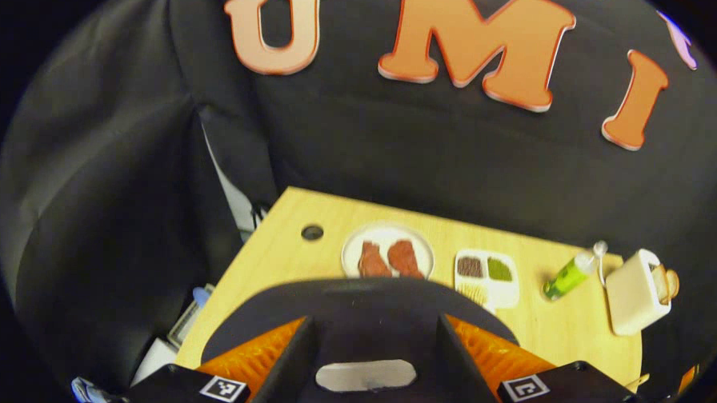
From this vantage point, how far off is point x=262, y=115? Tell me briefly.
About 27.5 inches from the camera.
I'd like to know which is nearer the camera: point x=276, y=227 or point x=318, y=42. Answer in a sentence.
That would be point x=318, y=42.
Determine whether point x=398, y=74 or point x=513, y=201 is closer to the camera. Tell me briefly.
Closer: point x=398, y=74
